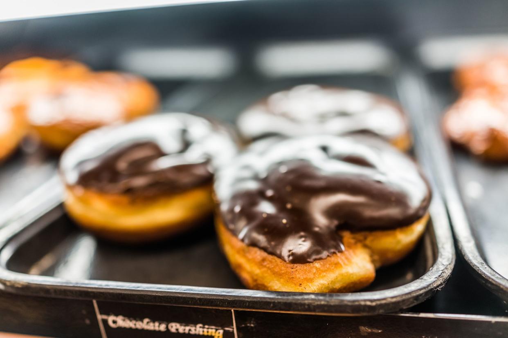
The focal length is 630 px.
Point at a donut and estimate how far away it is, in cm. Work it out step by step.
Location: (318, 212)
Edges: (216, 224), (430, 197)
Size in the image = √((430 - 216)² + (224 - 197)²) = 216 px
Actual size ≈ 11.0 cm
Distance from the camera = focal length · actual size / size in the image = 630 · 11.0 / 216 = 32.1 cm
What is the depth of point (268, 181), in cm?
33.8
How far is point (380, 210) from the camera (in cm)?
31.5
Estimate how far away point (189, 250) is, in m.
0.378
